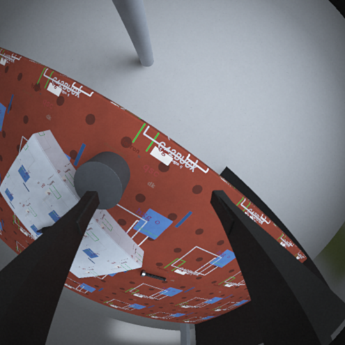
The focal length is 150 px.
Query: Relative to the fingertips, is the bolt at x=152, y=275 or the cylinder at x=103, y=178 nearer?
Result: The cylinder
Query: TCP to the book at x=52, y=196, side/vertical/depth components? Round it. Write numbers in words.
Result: Thirteen centimetres to the left, three centimetres down, five centimetres forward
